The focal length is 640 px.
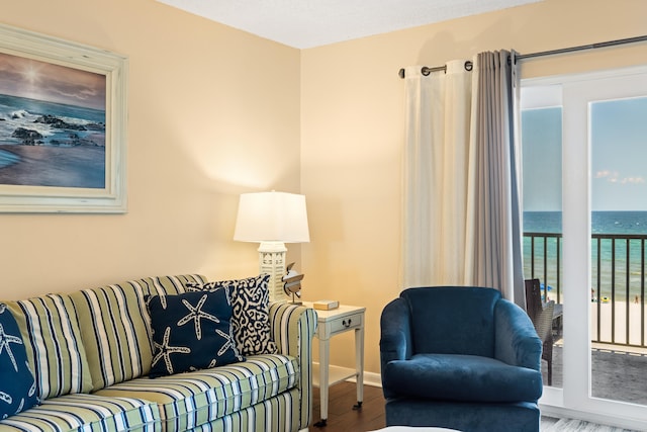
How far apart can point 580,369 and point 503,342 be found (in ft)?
2.25

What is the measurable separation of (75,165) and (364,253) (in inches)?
82.2

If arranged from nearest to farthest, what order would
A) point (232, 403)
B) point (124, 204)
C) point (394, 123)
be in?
point (232, 403), point (124, 204), point (394, 123)

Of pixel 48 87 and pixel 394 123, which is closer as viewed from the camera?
pixel 48 87

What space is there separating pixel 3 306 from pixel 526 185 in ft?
9.56

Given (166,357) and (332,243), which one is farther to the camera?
(332,243)

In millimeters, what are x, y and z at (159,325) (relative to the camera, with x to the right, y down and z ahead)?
(-808, 537, 3162)

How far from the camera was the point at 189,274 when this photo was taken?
3.97m

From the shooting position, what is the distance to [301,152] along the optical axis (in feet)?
16.1

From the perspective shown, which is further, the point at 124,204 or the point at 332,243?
the point at 332,243

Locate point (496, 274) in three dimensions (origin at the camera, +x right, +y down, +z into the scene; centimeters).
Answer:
(102, 35, 380)

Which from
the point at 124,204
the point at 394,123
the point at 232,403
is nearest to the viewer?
the point at 232,403

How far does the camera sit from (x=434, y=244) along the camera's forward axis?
4.12m

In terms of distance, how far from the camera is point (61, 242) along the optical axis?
10.7 ft

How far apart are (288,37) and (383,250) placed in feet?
5.39

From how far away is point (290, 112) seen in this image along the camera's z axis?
479cm

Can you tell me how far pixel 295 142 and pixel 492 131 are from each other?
1.59 metres

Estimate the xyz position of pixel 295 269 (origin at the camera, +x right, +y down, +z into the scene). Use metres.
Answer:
(-0.21, 0.40, 4.83)

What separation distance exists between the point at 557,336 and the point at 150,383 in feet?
7.77

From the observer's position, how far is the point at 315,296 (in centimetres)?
482

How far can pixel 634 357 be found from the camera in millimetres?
3605

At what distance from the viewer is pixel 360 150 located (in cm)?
459

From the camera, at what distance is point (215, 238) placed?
4168 mm
